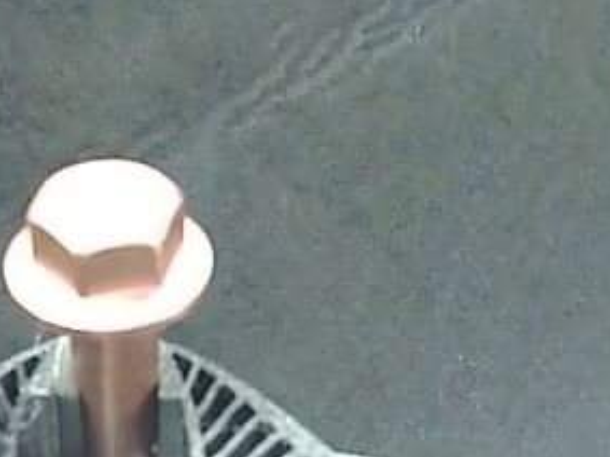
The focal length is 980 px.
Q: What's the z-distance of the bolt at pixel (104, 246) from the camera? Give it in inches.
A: Roughly 4.1 in from the viewpoint.
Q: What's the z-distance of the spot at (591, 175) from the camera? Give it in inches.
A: Roughly 13.9 in from the viewpoint.
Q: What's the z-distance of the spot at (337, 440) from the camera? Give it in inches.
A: Roughly 10.3 in from the viewpoint.
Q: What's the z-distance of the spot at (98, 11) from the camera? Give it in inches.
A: Roughly 11.5 in from the viewpoint.
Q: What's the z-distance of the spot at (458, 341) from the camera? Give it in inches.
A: Roughly 11.6 in from the viewpoint.
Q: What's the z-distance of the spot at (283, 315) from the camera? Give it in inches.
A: Roughly 10.7 in from the viewpoint.
